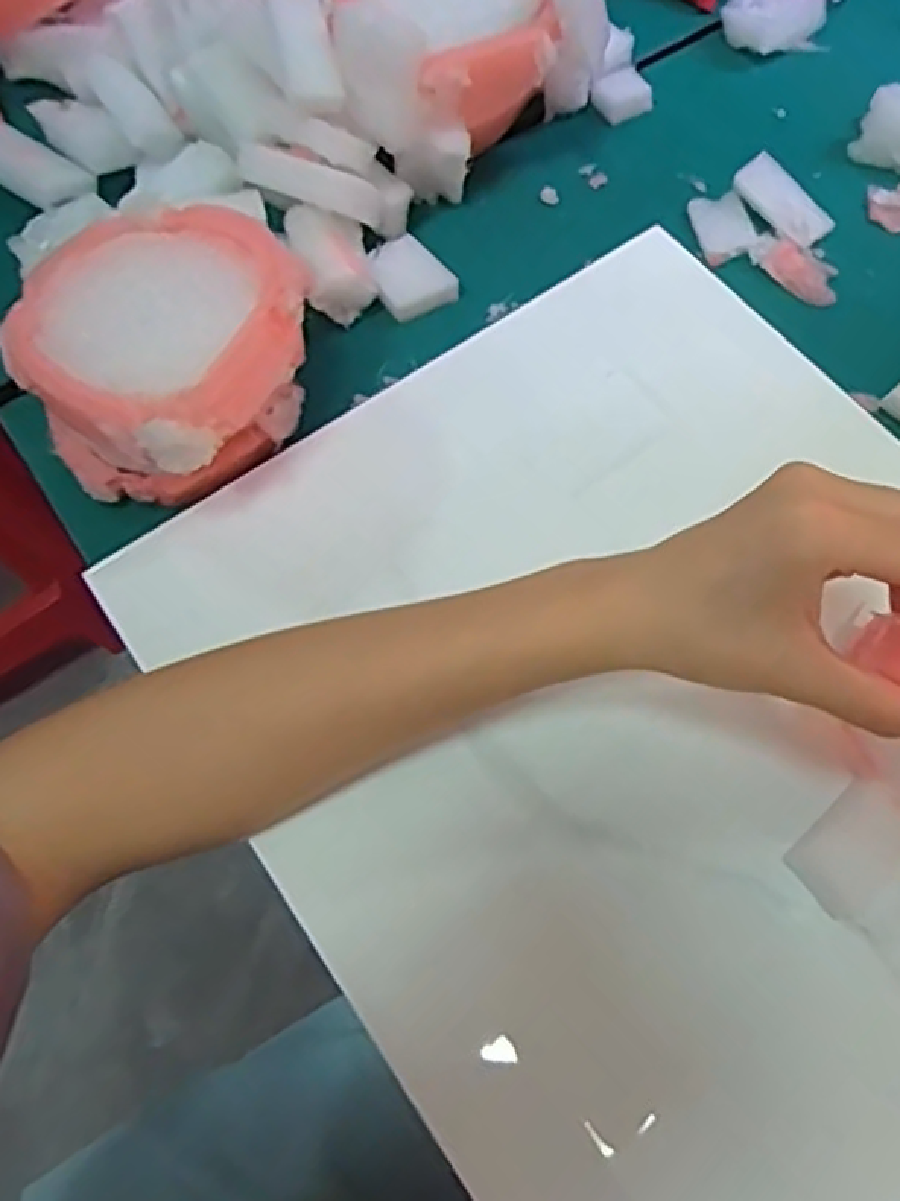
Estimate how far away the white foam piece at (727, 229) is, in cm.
46.4
